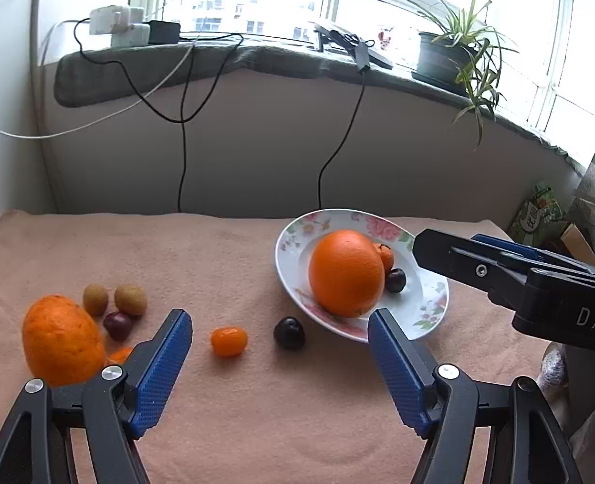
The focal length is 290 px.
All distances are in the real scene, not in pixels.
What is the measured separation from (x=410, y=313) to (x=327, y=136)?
1.029 feet

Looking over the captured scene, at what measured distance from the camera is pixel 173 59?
1.063 feet

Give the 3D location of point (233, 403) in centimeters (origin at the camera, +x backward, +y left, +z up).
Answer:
(-18.2, 4.4, -11.4)

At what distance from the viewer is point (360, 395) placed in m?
0.201

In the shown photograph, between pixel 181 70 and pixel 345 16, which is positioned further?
pixel 345 16

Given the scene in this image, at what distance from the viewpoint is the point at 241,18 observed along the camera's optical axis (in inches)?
35.27

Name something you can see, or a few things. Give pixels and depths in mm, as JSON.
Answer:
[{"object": "pink cloth", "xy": [191, 262], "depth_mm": 275}, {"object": "dark plum", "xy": [396, 280], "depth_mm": 279}, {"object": "kumquat", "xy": [229, 341], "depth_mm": 203}, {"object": "reddish plum", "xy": [118, 325], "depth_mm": 192}, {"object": "flowered white plate", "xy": [429, 300], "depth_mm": 261}]

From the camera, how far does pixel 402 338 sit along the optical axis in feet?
0.301

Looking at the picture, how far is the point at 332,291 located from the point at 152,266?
171 mm

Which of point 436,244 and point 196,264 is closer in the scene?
point 436,244

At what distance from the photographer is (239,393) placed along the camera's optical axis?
189 millimetres

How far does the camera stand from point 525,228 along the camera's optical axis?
27.38 inches

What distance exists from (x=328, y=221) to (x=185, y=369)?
215 mm

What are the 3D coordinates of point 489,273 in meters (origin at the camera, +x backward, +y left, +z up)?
(-0.094, -0.074, -0.012)

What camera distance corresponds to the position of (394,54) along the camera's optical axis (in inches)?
39.78

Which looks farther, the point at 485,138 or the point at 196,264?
the point at 485,138

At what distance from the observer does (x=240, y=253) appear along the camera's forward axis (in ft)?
0.984

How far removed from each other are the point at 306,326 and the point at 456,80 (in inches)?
18.91
